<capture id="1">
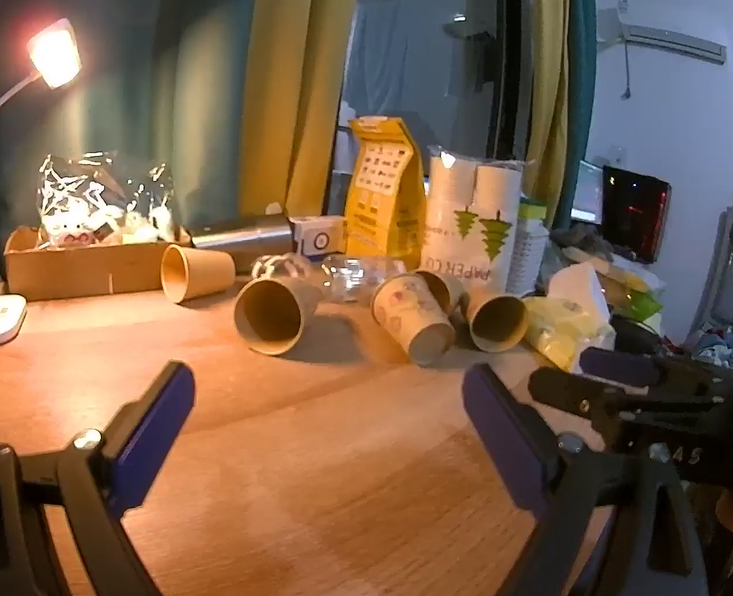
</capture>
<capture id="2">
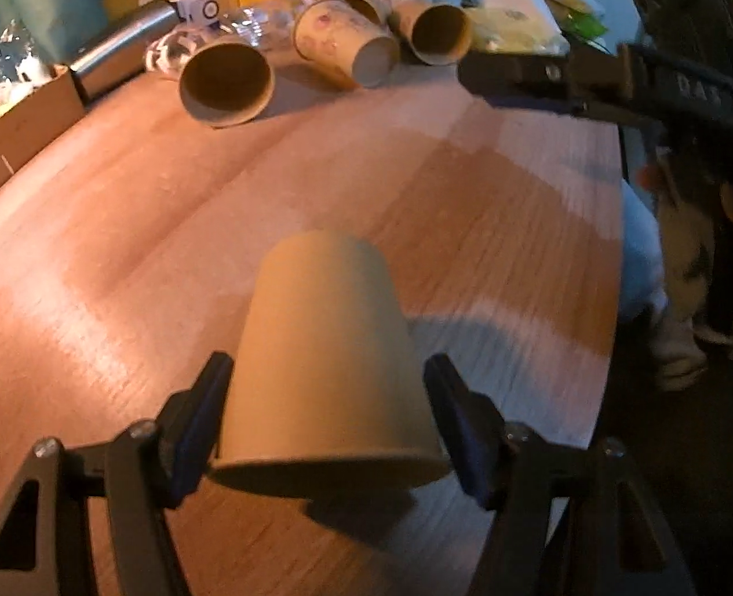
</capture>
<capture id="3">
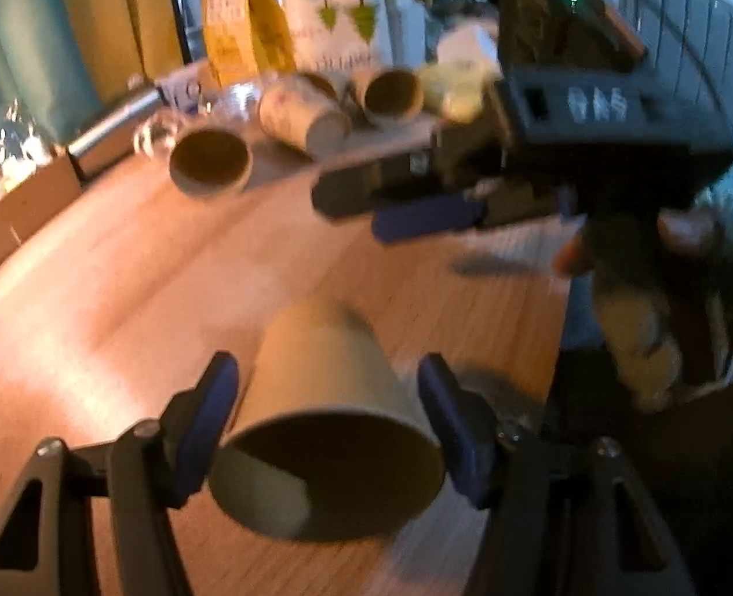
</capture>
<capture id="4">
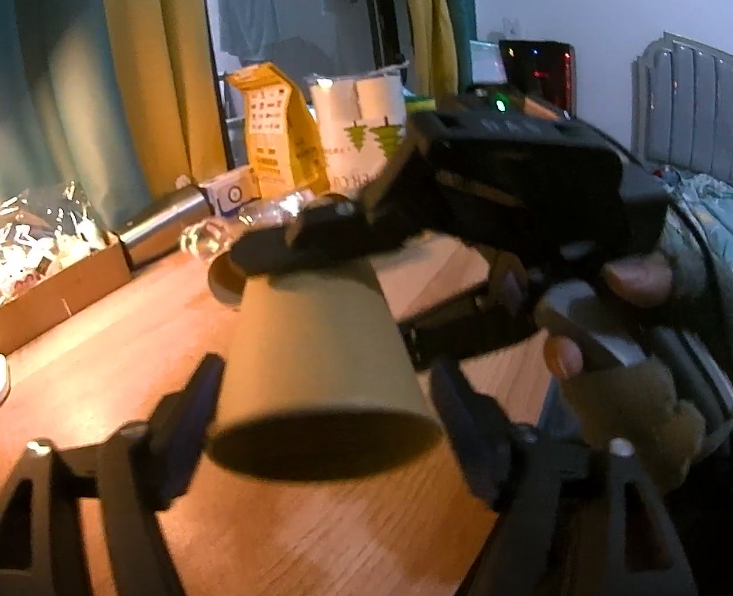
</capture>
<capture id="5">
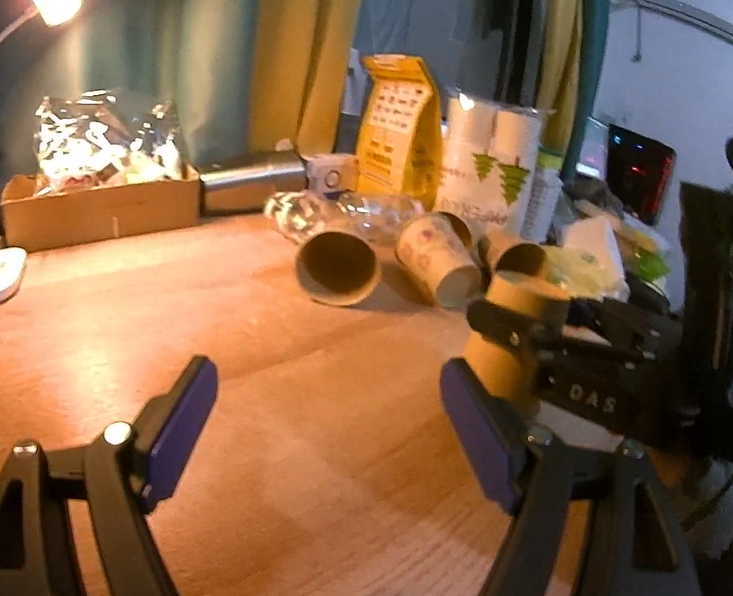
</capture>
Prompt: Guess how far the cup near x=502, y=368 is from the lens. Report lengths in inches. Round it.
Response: ~7 inches

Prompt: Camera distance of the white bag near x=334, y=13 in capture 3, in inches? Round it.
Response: ~14 inches

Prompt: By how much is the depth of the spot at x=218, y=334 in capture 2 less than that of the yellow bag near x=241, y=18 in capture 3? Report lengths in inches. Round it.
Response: 8 inches

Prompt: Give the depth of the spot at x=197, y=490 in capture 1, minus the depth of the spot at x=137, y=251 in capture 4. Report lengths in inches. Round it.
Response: -11 inches

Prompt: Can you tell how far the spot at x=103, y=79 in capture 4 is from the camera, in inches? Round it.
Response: ~12 inches

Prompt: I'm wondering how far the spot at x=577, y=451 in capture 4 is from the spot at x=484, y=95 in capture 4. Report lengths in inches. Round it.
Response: ~7 inches

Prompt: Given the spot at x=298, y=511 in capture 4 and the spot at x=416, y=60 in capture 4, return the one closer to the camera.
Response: the spot at x=298, y=511 in capture 4

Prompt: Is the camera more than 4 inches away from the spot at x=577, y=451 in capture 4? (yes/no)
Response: no

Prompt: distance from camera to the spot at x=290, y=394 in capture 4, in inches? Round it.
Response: ~3 inches

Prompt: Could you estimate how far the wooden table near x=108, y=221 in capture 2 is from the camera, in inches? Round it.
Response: ~7 inches

